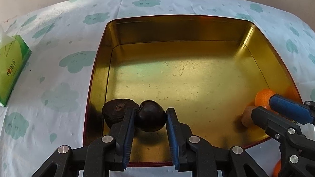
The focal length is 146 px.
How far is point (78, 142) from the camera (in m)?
0.137
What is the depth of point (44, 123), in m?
0.148
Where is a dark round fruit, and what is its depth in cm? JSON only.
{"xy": [151, 119], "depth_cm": 11.0}
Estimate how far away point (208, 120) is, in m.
0.150
